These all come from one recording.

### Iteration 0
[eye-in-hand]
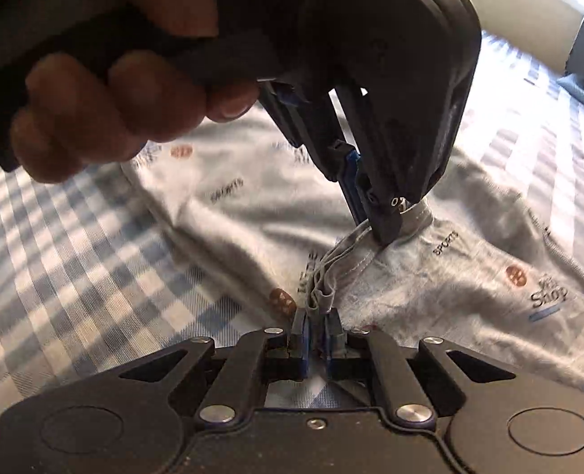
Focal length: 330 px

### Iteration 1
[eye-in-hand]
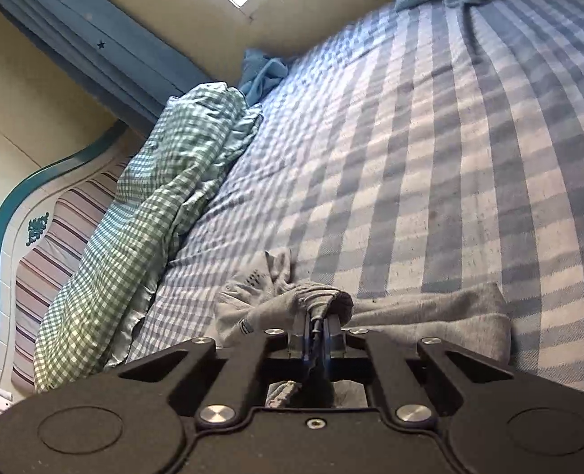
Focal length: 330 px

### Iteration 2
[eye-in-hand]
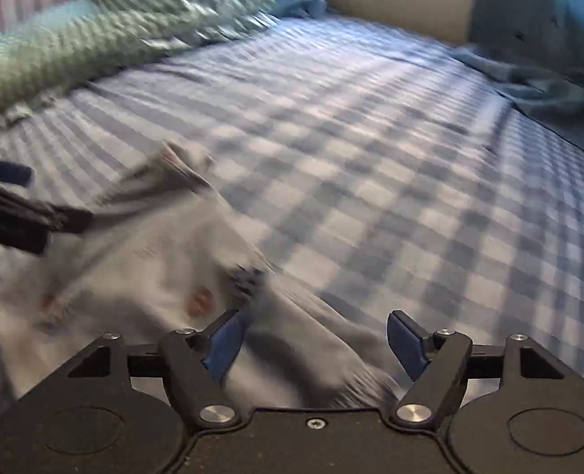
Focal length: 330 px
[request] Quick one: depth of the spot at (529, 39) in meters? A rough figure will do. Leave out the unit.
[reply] 0.64
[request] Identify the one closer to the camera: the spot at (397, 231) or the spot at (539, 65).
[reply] spot at (397, 231)
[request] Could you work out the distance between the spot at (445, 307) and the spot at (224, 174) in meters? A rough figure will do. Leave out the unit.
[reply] 0.22
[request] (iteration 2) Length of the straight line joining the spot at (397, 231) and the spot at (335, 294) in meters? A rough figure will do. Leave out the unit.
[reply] 0.08
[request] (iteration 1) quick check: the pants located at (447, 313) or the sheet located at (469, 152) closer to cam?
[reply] pants
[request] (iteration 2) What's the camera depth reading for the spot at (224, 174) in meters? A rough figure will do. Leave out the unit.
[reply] 0.31
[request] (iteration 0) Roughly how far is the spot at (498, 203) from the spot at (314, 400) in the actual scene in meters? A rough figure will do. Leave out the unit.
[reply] 0.19
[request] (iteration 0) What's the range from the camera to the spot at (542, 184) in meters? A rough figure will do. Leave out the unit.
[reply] 0.29
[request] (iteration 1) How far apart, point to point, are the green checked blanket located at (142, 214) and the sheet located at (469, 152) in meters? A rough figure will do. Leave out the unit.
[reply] 0.68
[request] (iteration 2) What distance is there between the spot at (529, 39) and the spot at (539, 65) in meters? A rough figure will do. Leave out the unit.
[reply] 0.09
